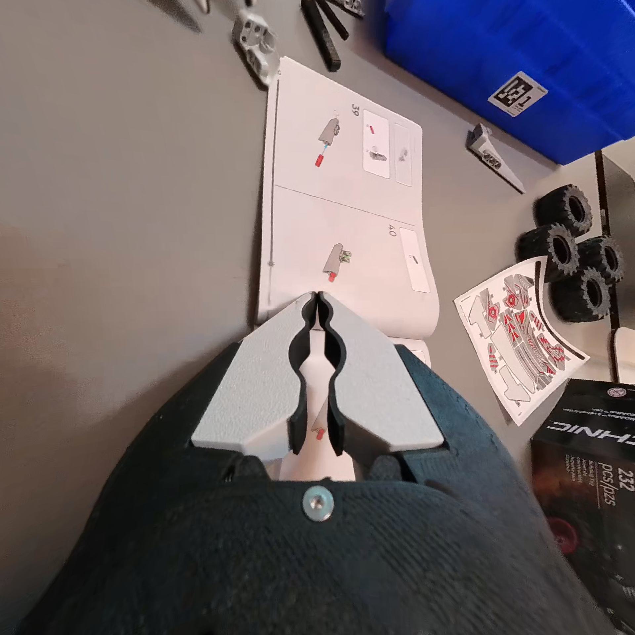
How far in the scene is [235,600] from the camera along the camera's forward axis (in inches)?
1.54

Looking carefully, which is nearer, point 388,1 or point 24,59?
point 24,59

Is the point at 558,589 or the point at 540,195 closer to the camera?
the point at 558,589

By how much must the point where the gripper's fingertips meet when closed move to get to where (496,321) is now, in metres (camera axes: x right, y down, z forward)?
(0.161, 0.018, 0.086)

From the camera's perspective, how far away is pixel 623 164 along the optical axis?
40.4 centimetres

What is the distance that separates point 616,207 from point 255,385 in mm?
553

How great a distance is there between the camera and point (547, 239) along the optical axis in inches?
9.62

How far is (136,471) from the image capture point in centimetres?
5.8

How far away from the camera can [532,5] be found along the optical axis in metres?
0.184

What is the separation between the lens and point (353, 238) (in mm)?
180

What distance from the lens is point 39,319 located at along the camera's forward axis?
0.118 meters

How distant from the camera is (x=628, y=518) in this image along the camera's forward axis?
0.174 meters

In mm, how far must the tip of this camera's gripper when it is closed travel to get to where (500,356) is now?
185

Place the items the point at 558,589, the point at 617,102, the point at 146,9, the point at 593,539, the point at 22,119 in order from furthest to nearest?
the point at 617,102 > the point at 593,539 > the point at 146,9 > the point at 22,119 > the point at 558,589

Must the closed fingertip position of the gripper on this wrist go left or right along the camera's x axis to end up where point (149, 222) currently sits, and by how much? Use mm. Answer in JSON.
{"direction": "left", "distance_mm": 89}

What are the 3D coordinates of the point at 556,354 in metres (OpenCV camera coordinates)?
(0.229, 0.036, 0.255)

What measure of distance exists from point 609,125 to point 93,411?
47.7cm

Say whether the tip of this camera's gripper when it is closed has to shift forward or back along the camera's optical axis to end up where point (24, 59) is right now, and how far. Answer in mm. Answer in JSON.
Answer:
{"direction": "back", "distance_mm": 23}

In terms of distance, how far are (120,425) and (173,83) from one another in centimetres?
19.1

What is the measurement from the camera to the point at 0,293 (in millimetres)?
114

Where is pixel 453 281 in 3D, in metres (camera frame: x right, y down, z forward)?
(0.115, -0.031, 0.225)

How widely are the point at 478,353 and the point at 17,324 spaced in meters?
0.287

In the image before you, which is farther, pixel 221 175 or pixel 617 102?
pixel 617 102

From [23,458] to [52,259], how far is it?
0.281ft

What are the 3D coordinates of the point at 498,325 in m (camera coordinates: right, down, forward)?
(0.162, 0.007, 0.238)

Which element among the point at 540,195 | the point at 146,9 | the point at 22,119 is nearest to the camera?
the point at 22,119

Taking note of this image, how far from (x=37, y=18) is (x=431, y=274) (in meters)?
0.265
